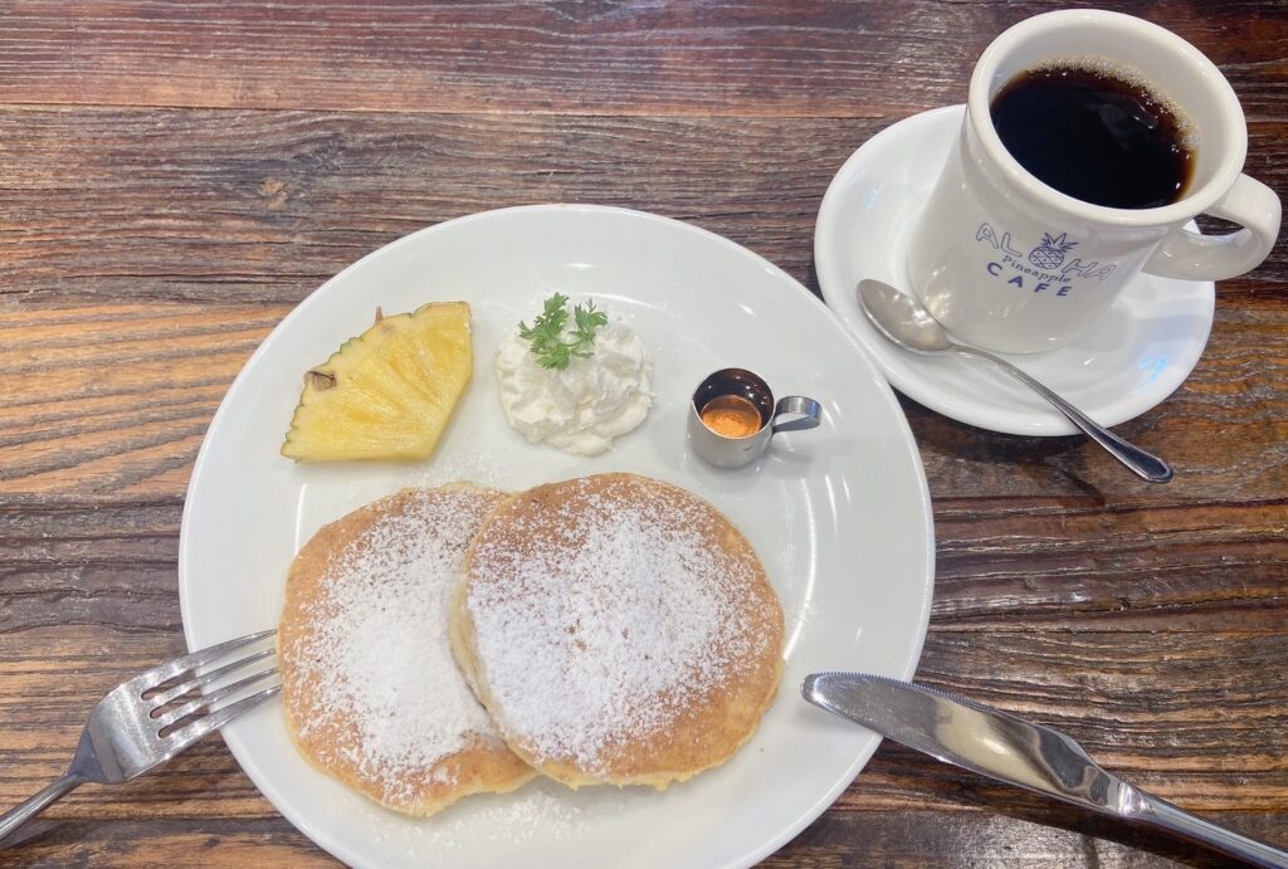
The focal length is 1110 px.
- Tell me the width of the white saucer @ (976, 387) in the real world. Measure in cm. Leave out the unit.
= 14.9
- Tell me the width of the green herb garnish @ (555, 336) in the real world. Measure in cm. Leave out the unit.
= 2.9
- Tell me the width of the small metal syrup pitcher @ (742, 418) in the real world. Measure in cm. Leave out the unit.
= 4.9
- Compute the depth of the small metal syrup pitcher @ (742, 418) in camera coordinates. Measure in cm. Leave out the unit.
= 41.1
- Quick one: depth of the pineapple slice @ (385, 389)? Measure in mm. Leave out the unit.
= 406
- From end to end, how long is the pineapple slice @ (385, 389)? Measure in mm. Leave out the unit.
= 82
